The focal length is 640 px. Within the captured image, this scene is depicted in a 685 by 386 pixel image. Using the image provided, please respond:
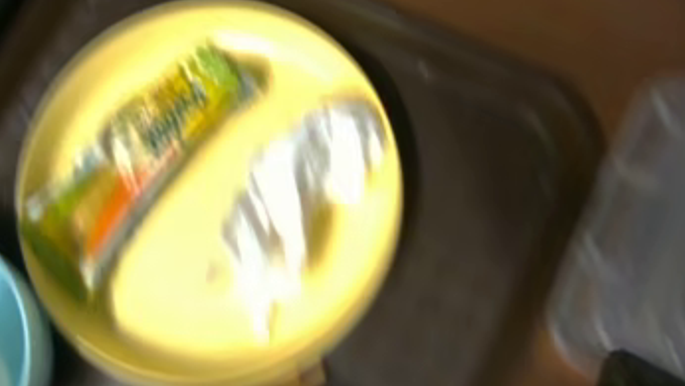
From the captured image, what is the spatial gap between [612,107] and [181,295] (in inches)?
8.78

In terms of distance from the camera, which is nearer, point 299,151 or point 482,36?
point 299,151

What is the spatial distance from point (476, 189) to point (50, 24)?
9.61 inches

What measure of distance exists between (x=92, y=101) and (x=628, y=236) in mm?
259

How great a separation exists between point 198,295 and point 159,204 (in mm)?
50

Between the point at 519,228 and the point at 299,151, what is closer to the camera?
the point at 299,151

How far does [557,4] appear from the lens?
1.085 ft

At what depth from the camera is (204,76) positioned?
317mm

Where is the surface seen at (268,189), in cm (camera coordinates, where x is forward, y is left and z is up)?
(28.1, 3.3, 0.2)

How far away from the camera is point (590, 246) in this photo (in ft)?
0.969

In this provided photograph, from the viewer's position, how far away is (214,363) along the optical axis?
29.3 centimetres

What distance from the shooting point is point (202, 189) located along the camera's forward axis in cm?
31.3

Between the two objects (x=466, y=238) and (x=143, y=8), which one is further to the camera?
(x=143, y=8)

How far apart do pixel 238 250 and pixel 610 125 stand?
0.597ft

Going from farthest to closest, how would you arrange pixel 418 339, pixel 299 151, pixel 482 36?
1. pixel 482 36
2. pixel 418 339
3. pixel 299 151

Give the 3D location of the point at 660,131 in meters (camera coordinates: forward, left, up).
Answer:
(0.309, -0.142, 0.028)

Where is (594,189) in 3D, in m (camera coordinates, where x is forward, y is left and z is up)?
(0.304, -0.112, 0.002)

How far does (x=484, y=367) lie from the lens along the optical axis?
0.965 feet

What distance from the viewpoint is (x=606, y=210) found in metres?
0.298

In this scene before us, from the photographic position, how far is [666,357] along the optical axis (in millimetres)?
278

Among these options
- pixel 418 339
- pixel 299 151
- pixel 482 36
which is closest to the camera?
pixel 299 151

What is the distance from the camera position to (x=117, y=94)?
317mm

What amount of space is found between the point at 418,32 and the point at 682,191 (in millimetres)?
137
